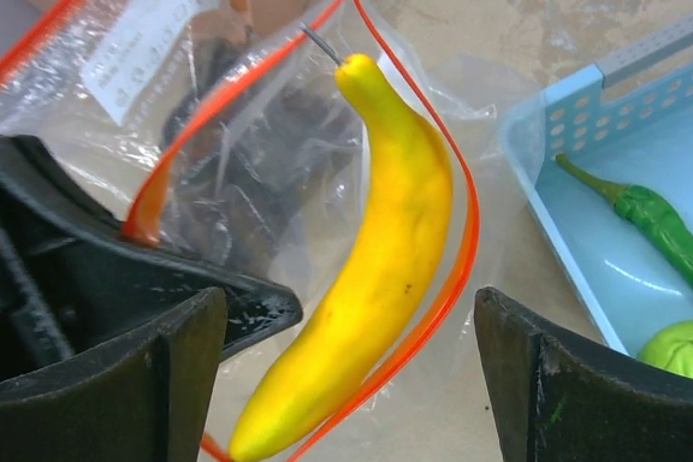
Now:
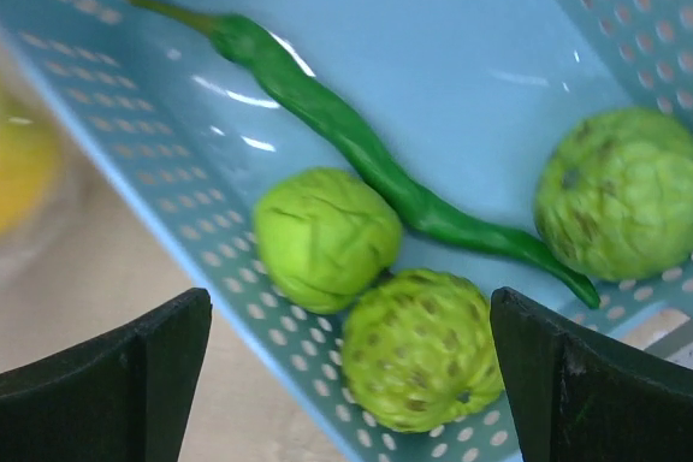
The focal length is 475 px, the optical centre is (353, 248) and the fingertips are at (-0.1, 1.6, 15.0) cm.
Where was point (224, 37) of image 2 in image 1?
[631, 200]
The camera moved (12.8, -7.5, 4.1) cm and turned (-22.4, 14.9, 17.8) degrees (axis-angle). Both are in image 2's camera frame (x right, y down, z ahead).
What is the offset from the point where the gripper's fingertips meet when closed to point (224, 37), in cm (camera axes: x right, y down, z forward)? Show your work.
Same point in image 1: (631, 200)
Lens distortion: small
Corrected for the turn = (631, 200) rotated by (22.4, -14.9, -17.8) degrees = (456, -59)
Disparity in x = 456 - 224 = 232 px
Pixels from centre = 456 - 353 = 103 px
Depth = (focal length * move right - pixels from centre * move ahead) / disparity = (475 * 12.8 - 103 * 4.1) / 232 = (6080 - 422.3) / 232 = 5657.7 / 232 = 24.4 cm
Right of the camera = (x - centre x) * depth / focal length = (224 - 353) * 24.4 / 475 = -6.6 cm
Down from the camera = (y - centre y) * depth / focal length = (37 - 248) * 24.4 / 475 = -10.8 cm
Offset = (right, down, depth) - fingertips = (-6.6, -10.8, 24.4) - (-0.1, 1.6, 15.0) = (-6.5, -12.4, 9.4) cm
If I closed now, would that point be between the fingertips? no
